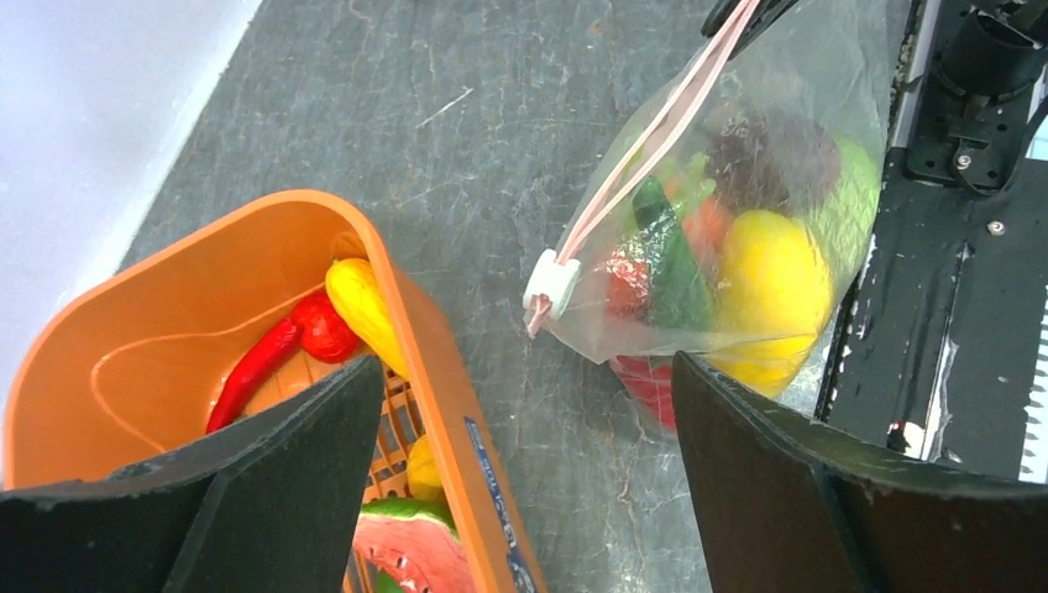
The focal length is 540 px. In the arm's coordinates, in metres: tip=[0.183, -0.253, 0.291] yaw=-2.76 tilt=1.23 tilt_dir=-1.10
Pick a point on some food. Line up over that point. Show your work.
Food: at (405, 540)
Spot straight below the gripper: (626, 439)
Offset right in the picture ≈ -0.120 m
Offset up in the picture ≈ -0.062 m
Picture right, in the arm's axes = (cos(yaw), sin(yaw)) = (cos(-2.76), sin(-2.76)) = (-0.928, -0.372)
Picture up, in the arm's axes = (-sin(yaw), cos(yaw)) = (0.372, -0.928)
Move = offset right × picture right + offset up × picture up = -0.120 × (-0.928, -0.372) + (-0.062) × (0.372, -0.928) = (0.088, 0.102) m
New position = tip + move = (0.183, -0.253) + (0.088, 0.102) = (0.271, -0.151) m
Length of the move = √(0.088² + 0.102²) = 0.135 m
Already lined up (within 0.02 m)? 0.135 ≥ 0.02, so no
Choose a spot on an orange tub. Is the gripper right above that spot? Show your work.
Orange tub: at (136, 352)
Spot straight below the gripper: (626, 439)
Offset right in the picture ≈ -0.352 m
Offset up in the picture ≈ 0.065 m
Picture right, in the arm's axes = (cos(yaw), sin(yaw)) = (cos(-2.76), sin(-2.76)) = (-0.928, -0.372)
Picture up, in the arm's axes = (-sin(yaw), cos(yaw)) = (0.372, -0.928)
Move = offset right × picture right + offset up × picture up = -0.352 × (-0.928, -0.372) + 0.065 × (0.372, -0.928) = (0.351, 0.071) m
New position = tip + move = (0.183, -0.253) + (0.351, 0.071) = (0.534, -0.182) m
Length of the move = √(0.351² + 0.071²) = 0.358 m
Lined up (within 0.02 m)? 0.358 ≥ 0.02, so no
